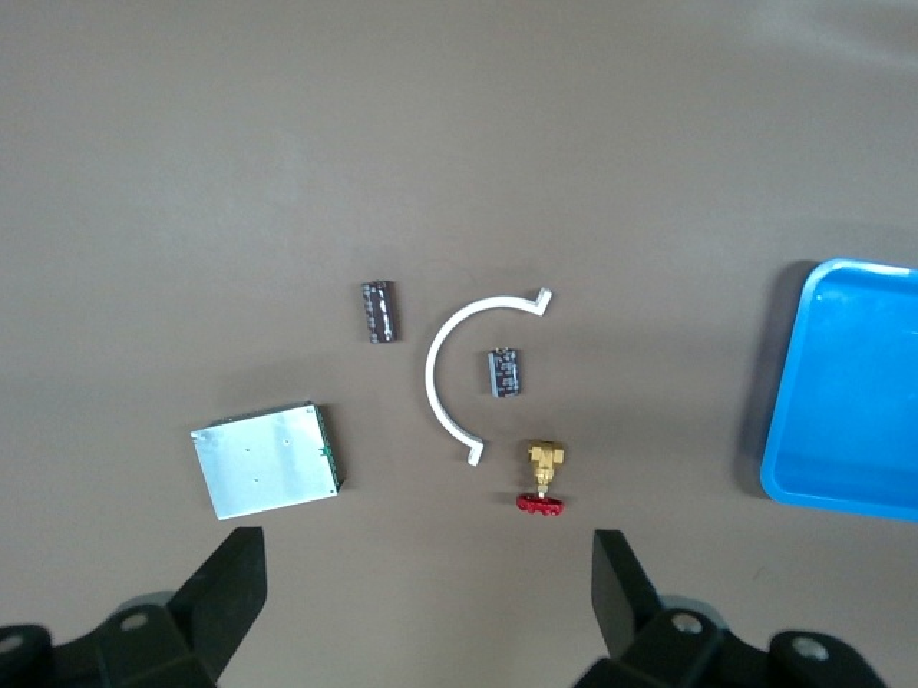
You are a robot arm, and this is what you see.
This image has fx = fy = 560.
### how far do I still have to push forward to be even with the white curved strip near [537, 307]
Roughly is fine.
Roughly 41 centimeters

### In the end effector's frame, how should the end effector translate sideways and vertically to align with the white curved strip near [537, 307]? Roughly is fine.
Right: 8 centimeters, then up: 7 centimeters

